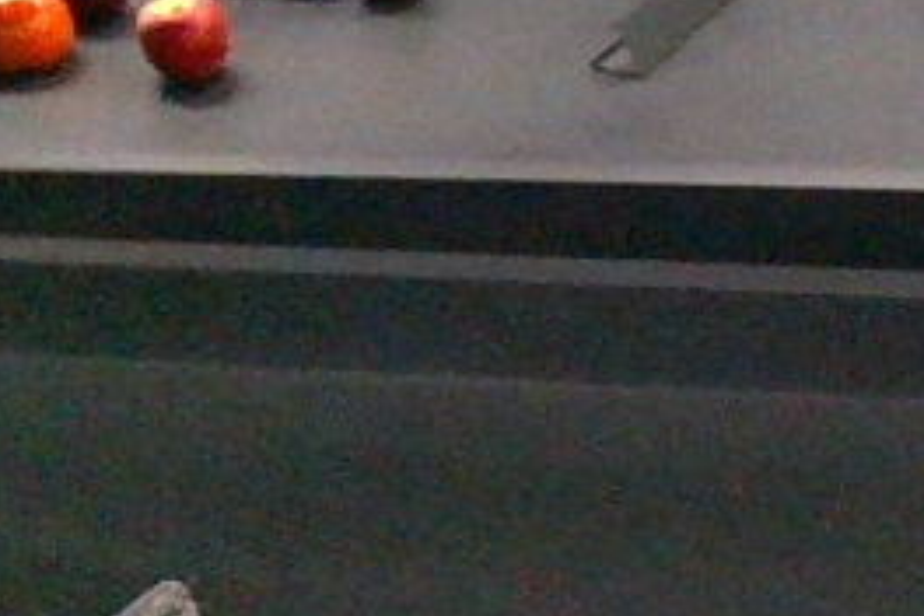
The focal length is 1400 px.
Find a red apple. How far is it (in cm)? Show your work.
Location: (180, 26)
Edges: (138, 38), (229, 38)
Size in the image = 229 - 138 = 91 px
True size ~ 7.1 cm
Depth = focal length * true size / size in the image = 1400 * 7.1 / 91 = 109.2 cm
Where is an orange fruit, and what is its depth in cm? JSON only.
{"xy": [15, 19], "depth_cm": 114.3}
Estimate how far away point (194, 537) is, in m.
0.697
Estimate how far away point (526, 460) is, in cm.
73.9
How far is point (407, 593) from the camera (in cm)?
65.8
